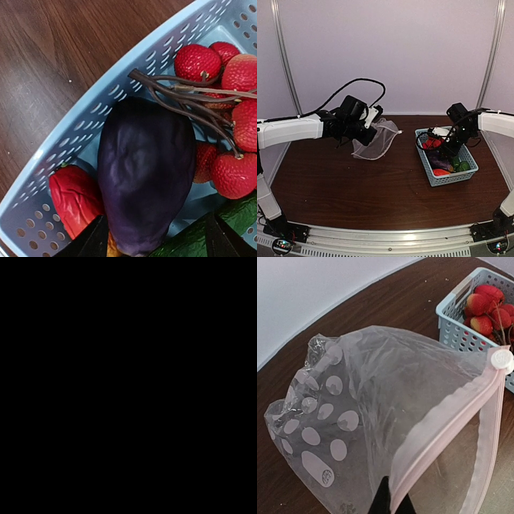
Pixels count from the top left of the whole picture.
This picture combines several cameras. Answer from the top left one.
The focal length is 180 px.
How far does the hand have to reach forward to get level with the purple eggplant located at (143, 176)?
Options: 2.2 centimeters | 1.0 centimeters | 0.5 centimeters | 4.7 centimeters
2.2 centimeters
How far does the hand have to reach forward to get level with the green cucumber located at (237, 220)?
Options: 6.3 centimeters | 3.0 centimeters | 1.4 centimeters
3.0 centimeters
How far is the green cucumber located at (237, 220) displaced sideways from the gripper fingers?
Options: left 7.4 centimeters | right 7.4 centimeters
right 7.4 centimeters
